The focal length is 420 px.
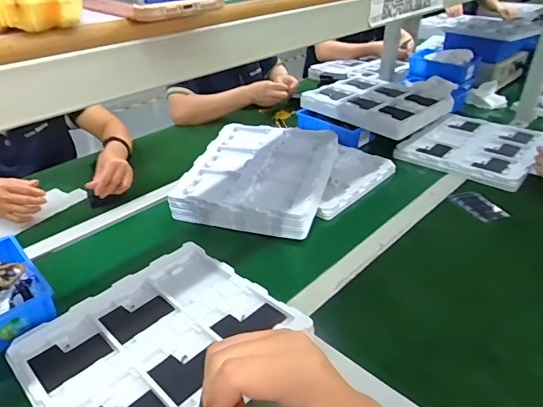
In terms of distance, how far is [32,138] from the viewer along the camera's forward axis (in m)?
1.055

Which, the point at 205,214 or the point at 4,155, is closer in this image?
the point at 205,214

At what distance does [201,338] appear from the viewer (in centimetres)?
56.0

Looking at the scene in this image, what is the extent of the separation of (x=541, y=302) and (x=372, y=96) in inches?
28.45

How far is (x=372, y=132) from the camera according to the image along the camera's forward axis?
3.560 ft

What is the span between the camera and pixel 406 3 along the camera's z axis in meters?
0.579

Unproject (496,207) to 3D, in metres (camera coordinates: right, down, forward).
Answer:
(0.447, 0.007, 0.858)

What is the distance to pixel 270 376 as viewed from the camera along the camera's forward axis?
211 millimetres

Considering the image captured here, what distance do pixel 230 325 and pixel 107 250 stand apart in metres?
0.674

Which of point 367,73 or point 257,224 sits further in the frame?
point 367,73

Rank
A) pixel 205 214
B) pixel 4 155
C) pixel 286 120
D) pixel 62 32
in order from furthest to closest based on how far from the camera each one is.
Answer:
pixel 286 120
pixel 4 155
pixel 205 214
pixel 62 32

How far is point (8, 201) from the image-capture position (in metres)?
0.786

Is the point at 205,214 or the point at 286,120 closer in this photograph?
the point at 205,214

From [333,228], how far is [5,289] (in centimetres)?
61.2

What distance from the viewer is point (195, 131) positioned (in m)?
1.241

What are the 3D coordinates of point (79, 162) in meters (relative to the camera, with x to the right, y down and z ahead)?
(-0.542, -0.115, 1.141)

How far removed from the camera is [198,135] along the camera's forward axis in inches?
49.01

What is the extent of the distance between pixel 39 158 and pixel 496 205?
110.6 cm

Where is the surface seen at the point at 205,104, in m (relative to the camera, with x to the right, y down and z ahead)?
(-0.196, -0.297, 1.229)

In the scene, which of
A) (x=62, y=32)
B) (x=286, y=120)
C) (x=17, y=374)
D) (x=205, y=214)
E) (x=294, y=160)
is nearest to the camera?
(x=62, y=32)

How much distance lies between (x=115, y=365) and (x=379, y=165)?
2.378 feet

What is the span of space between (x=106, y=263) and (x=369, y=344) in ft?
2.660

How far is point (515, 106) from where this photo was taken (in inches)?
51.19
